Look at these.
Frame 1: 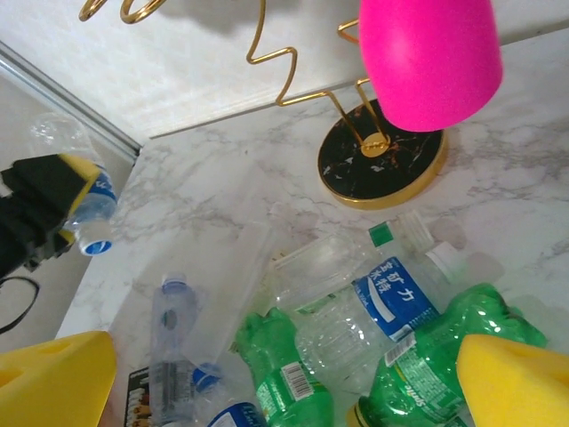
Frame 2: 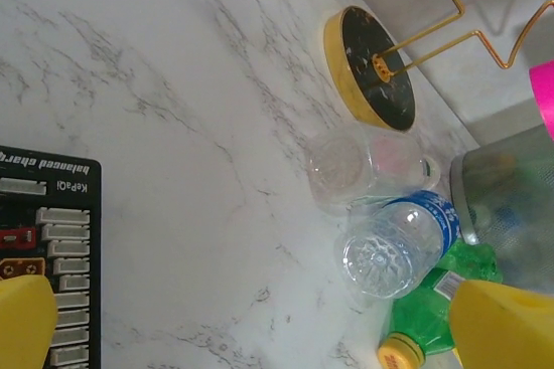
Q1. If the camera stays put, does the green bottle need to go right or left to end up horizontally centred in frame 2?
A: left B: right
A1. A: left

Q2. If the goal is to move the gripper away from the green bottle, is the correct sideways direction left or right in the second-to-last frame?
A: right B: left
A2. B: left

